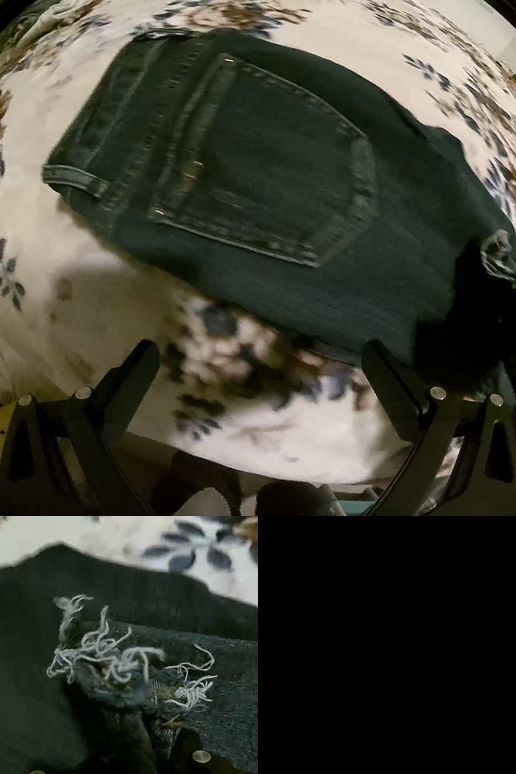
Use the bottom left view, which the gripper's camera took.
Report the depth value at the frayed hem at (x=117, y=664).
(A) 229 millimetres (B) 111 millimetres
(B)

camera to the surface at (x=37, y=620) distance pls
(A) 147 millimetres (B) 318 millimetres
(A)

Measure how much further back the surface at (x=18, y=586) is relative to the surface at (x=18, y=745).
(A) 29 millimetres (B) 53 millimetres
(B)

How far from the camera would you say the surface at (x=194, y=653) is?
(A) 70 millimetres (B) 107 millimetres
(B)

how far the surface at (x=194, y=653) from the frayed hem at (x=117, y=664)
(A) 37 millimetres (B) 23 millimetres (C) 58 millimetres
(A)

Need depth of the surface at (x=247, y=606) from the camera.
(A) 194 millimetres (B) 120 millimetres
(B)

distance camera the surface at (x=156, y=552)
(A) 166 millimetres (B) 41 millimetres (C) 83 millimetres
(A)

